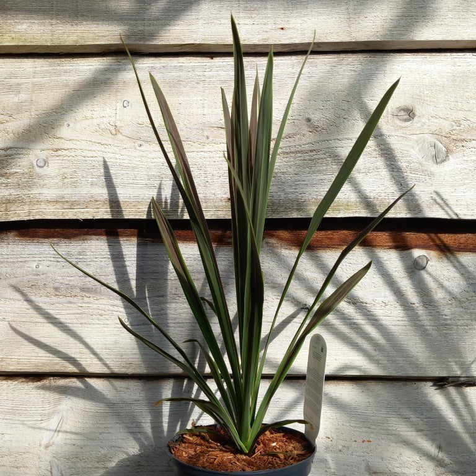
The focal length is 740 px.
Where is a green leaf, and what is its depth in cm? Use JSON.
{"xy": [332, 196], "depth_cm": 84.0}
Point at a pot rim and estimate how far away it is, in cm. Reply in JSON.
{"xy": [247, 473], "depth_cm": 80.1}
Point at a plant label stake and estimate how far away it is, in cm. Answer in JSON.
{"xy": [315, 385], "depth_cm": 90.4}
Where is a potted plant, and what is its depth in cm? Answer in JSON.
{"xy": [250, 283], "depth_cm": 86.6}
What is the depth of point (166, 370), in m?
1.015
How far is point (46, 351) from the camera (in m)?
1.016
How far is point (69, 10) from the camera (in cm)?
101.7
